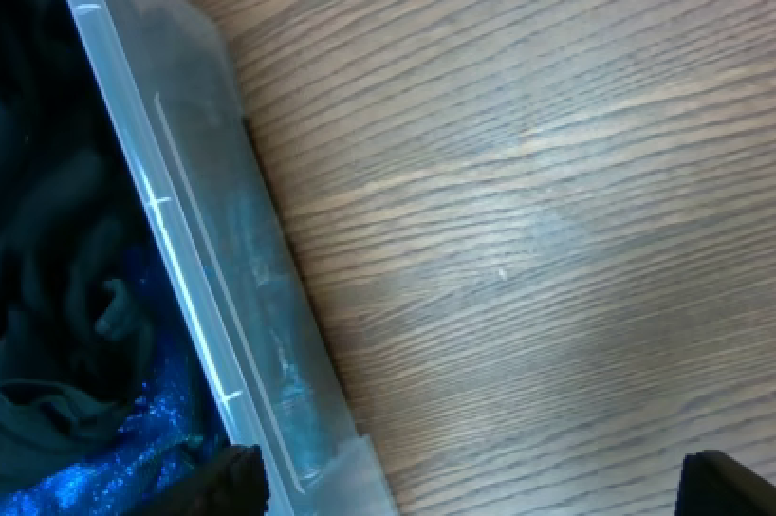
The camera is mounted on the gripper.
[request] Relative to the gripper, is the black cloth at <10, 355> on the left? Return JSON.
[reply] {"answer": true}
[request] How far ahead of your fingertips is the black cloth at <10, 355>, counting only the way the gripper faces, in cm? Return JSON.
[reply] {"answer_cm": 11.8}
